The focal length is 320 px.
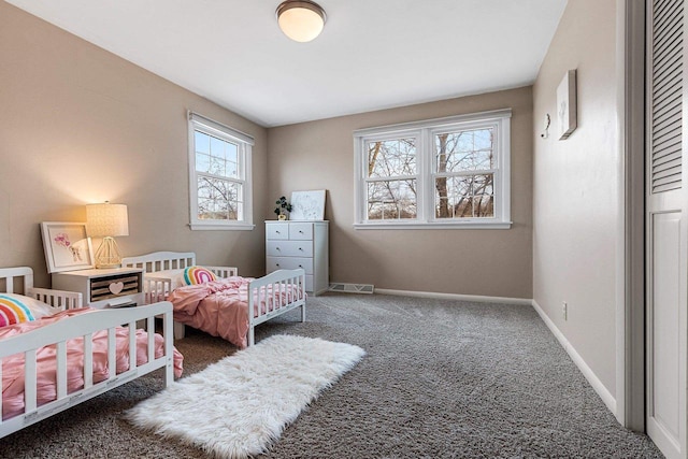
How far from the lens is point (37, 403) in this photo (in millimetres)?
1235

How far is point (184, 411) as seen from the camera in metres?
1.54

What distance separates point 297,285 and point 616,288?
234 cm

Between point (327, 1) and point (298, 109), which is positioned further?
point (298, 109)

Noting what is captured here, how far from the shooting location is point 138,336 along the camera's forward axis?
1.69 m

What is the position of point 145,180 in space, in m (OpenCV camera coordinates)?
(-1.96, -0.49, 3.18)

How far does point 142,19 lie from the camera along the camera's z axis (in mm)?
2412

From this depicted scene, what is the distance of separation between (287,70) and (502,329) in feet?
10.4

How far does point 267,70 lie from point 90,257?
230 centimetres

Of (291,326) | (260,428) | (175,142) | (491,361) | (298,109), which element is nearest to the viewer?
(260,428)

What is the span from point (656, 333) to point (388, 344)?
1.57 m

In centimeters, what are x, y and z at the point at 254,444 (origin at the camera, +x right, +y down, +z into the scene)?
(-36, 87, 131)

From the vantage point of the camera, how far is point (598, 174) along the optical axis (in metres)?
1.72

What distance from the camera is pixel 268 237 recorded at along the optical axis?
4.48 m

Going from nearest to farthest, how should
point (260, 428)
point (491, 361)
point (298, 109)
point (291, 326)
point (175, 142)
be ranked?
1. point (260, 428)
2. point (491, 361)
3. point (291, 326)
4. point (175, 142)
5. point (298, 109)

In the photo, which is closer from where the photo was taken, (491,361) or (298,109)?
(491,361)

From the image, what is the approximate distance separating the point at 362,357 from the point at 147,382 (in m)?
1.33

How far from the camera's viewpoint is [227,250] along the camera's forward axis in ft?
13.7

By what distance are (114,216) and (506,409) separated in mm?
2970

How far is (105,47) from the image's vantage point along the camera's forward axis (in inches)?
109

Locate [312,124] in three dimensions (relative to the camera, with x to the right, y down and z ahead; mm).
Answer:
(-465, -1543, 4723)

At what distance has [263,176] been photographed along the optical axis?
4906 millimetres

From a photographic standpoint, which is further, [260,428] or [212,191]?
[212,191]
